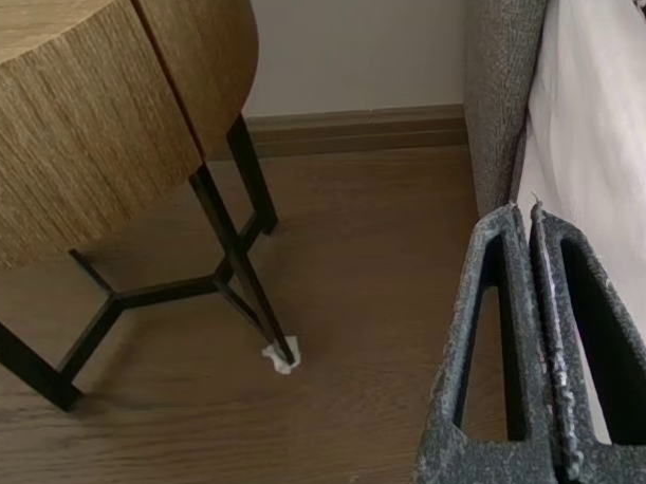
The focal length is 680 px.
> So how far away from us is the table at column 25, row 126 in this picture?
16.7 inches
